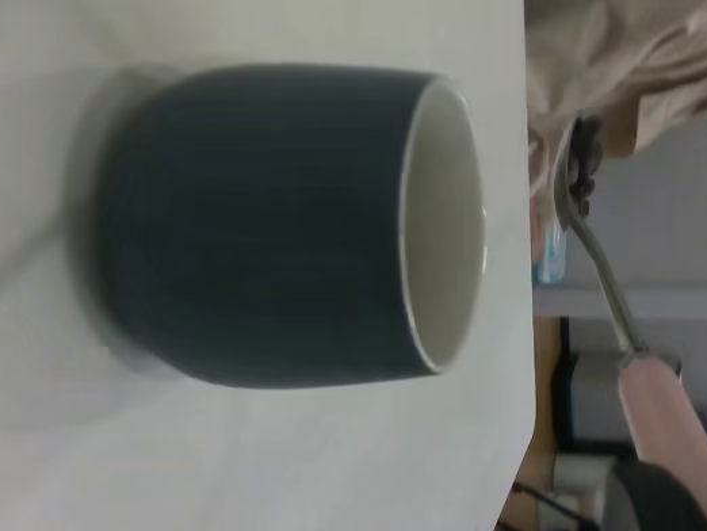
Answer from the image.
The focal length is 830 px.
Question: Can the hand, opened 49 millimeters, get around the cup?
A: Yes
B: No
Answer: B

Question: Estimate depth: the cup.
A: 194 millimeters
B: 112 millimeters
Answer: A

